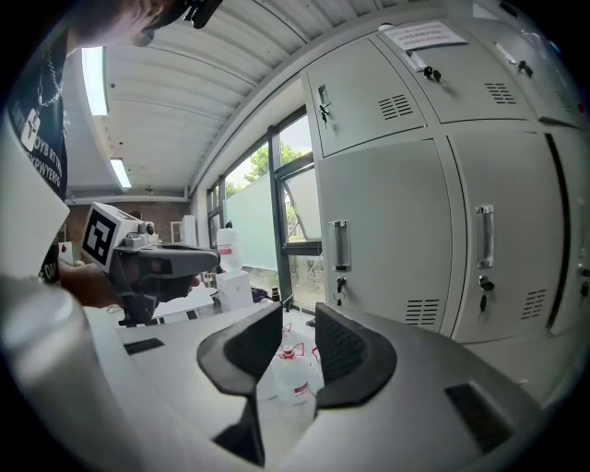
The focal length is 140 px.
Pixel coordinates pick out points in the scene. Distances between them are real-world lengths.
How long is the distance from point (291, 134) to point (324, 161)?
5.036 feet

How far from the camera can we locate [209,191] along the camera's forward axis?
3232 millimetres

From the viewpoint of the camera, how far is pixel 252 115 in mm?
1319

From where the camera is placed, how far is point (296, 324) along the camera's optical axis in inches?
46.19

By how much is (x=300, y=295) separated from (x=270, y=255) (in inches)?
24.65

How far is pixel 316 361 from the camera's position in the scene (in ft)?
2.231

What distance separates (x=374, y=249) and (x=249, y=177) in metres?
2.191

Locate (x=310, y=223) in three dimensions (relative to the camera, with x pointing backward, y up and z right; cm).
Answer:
(-143.5, 11.8, 14.4)

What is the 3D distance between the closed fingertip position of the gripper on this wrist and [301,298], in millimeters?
1575

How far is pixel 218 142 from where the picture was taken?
1.729 metres

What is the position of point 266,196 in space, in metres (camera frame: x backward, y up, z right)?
(-1.730, 0.490, -0.379)

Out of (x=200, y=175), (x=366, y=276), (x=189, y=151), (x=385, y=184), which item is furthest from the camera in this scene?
(x=200, y=175)

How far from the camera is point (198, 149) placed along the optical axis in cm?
203.6

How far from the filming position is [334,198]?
296 mm

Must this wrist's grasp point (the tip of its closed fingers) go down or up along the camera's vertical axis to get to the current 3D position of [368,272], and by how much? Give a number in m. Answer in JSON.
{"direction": "down", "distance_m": 0.024}

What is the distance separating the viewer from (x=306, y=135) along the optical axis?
1.313m

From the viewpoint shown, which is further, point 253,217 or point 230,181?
point 230,181

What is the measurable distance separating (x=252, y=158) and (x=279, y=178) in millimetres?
886

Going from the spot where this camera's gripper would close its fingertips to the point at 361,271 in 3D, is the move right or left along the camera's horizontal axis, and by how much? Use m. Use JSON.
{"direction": "right", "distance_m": 0.144}

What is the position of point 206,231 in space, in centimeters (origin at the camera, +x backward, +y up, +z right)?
(-317.6, 7.8, -229.6)

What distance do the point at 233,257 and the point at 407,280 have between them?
4.798 feet

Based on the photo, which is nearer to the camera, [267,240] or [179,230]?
[267,240]

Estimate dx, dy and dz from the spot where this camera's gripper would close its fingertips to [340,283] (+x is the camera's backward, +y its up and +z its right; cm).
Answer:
(-17.9, -5.3, 10.3)

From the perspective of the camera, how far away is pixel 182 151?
191.5 cm

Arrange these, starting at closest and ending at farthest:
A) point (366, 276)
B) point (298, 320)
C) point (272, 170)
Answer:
point (366, 276) < point (298, 320) < point (272, 170)

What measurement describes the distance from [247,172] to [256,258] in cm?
136.3

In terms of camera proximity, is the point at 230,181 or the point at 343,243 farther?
the point at 230,181
